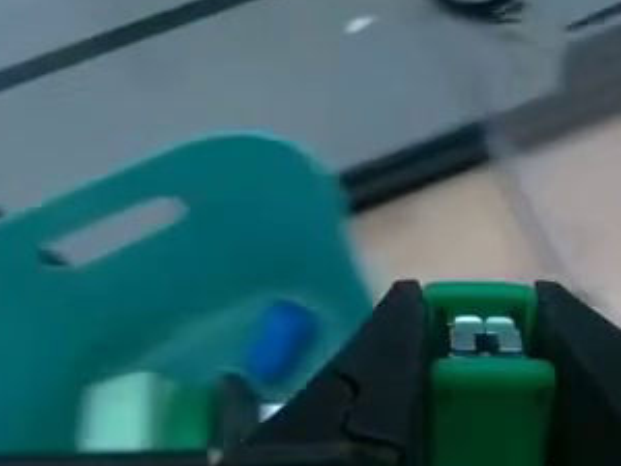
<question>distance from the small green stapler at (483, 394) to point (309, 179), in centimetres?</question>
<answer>20.5 cm</answer>
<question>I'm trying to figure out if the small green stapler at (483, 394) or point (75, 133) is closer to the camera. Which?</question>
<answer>the small green stapler at (483, 394)</answer>
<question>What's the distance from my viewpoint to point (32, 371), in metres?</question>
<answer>0.325 m</answer>
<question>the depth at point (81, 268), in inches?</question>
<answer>12.1 in</answer>
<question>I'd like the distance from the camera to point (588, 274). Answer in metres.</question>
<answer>0.335 m</answer>
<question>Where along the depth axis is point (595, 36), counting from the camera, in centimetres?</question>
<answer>38.8 cm</answer>
